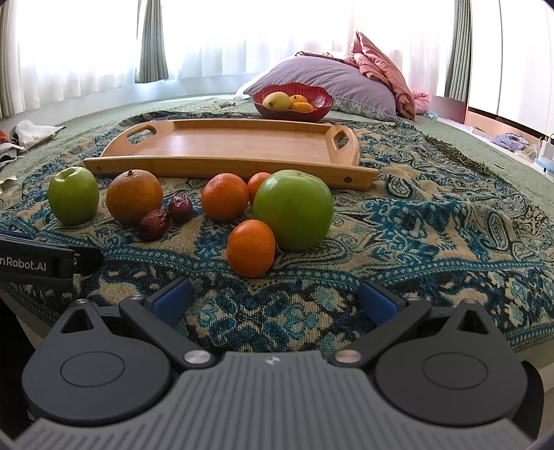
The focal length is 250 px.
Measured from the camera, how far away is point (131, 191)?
18.2 cm

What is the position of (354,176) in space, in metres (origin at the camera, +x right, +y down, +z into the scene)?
(0.084, -0.046, 0.257)

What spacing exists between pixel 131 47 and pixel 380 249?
2.01 metres

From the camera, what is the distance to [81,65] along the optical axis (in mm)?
927

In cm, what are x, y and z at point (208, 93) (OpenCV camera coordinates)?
(-47.4, -92.9, 168.2)

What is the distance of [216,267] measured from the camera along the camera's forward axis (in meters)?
0.16

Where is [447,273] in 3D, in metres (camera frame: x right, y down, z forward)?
(0.118, 0.036, 0.145)

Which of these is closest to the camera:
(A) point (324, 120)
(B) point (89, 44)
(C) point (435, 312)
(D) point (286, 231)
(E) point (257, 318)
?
(C) point (435, 312)

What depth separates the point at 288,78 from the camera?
39.15 inches

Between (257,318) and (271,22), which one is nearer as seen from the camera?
(257,318)

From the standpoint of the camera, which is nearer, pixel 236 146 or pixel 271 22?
pixel 236 146

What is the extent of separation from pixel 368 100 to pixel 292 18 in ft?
3.35

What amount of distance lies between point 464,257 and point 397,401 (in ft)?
0.57

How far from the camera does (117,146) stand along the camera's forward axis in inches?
12.84

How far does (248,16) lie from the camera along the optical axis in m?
1.34

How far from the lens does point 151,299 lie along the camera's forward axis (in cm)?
9.1

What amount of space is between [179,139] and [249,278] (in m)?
0.35

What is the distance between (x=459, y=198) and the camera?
10.17 inches

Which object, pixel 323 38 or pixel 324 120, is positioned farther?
pixel 323 38

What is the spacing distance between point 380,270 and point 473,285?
70mm

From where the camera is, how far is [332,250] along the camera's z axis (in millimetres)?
178

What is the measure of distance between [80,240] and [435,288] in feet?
0.87

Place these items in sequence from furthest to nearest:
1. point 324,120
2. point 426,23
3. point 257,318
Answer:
point 426,23
point 324,120
point 257,318
